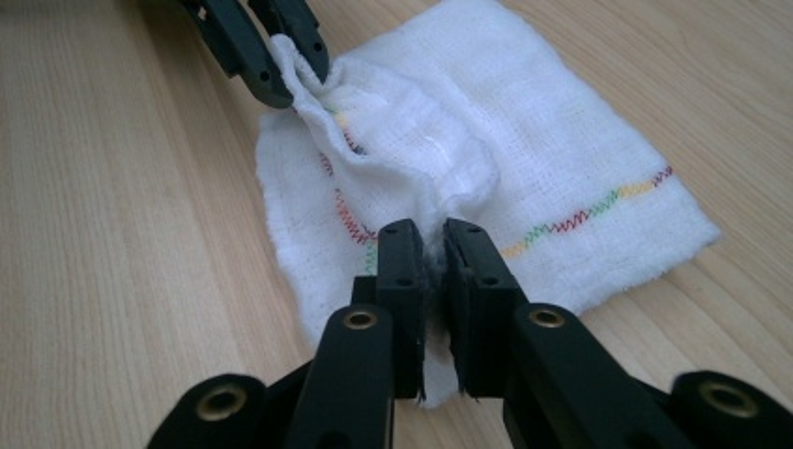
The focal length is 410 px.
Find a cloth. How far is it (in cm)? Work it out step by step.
Location: (524, 159)
Edge pixels: (266, 204), (637, 132)
Apparent size = √((637 - 266)² + (204 - 132)²) = 378 px
Physical size ≈ 13.9 cm
Distance = focal length × physical size / apparent size = 410 × 13.9 / 378 = 15.1 cm
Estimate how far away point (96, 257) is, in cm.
15.2
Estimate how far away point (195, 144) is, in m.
0.180
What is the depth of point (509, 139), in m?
0.144
